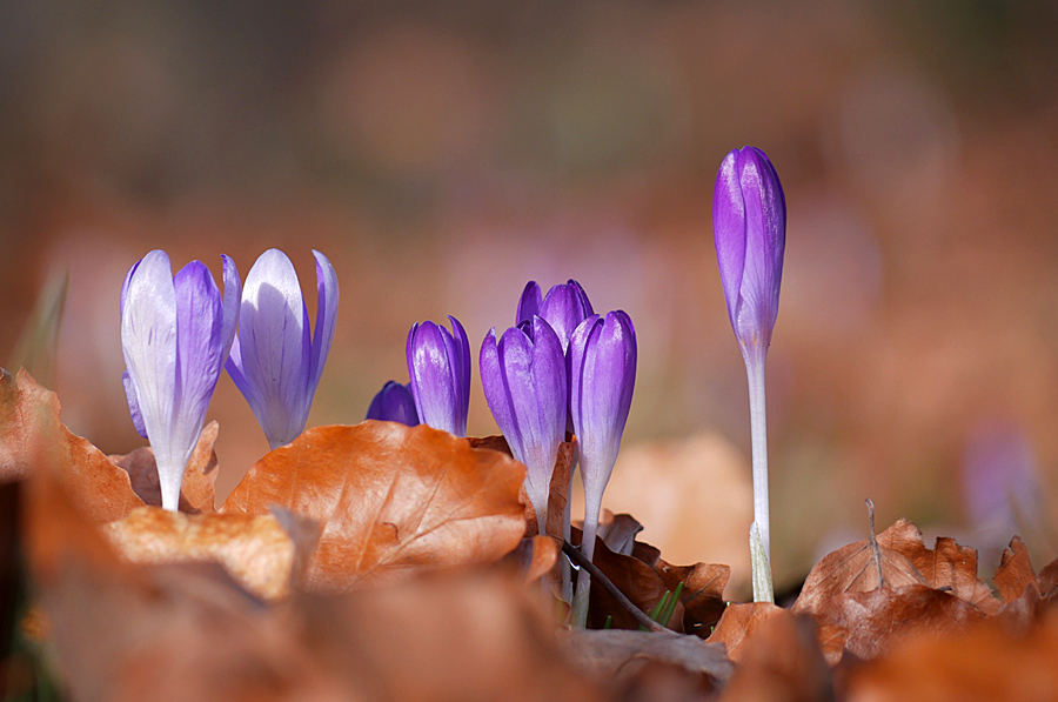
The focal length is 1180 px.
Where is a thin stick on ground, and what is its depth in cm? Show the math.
Pixel: (611, 588)
Edges: (562, 542), (675, 633)
Apparent span = √((675 - 562)² + (633 - 542)²) = 145 px
Real span ≈ 2.9 cm
Distance = focal length · real span / apparent span = 1180 · 2.9 / 145 = 23.6 cm
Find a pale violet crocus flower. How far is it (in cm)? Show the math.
Pixel: (751, 305)
Edges: (748, 146), (765, 601)
Apparent span = √((765 - 748)² + (601 - 146)²) = 455 px
Real span ≈ 10.3 cm
Distance = focal length · real span / apparent span = 1180 · 10.3 / 455 = 26.7 cm
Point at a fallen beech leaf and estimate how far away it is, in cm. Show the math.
Pixel: (388, 501)
Edges: (233, 492), (522, 508)
Apparent span = √((522 - 233)² + (508 - 492)²) = 289 px
Real span ≈ 5.4 cm
Distance = focal length · real span / apparent span = 1180 · 5.4 / 289 = 22.0 cm
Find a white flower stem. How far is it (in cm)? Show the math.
Pixel: (759, 481)
Edges: (755, 354), (764, 601)
Apparent span = √((764 - 755)² + (601 - 354)²) = 247 px
Real span ≈ 5.4 cm
Distance = focal length · real span / apparent span = 1180 · 5.4 / 247 = 25.8 cm
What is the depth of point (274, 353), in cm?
26.1
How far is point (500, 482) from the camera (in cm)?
21.6
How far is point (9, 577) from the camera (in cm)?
18.6
